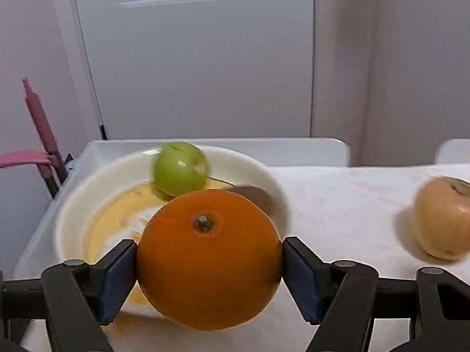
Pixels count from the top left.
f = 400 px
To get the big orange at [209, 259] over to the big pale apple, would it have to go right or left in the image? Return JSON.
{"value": "right"}
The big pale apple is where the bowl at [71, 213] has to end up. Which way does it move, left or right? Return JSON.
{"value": "right"}
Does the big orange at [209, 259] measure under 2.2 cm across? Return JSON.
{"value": false}
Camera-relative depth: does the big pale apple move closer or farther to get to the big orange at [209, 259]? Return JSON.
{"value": "closer"}
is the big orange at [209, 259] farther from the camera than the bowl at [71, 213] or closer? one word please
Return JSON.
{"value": "closer"}
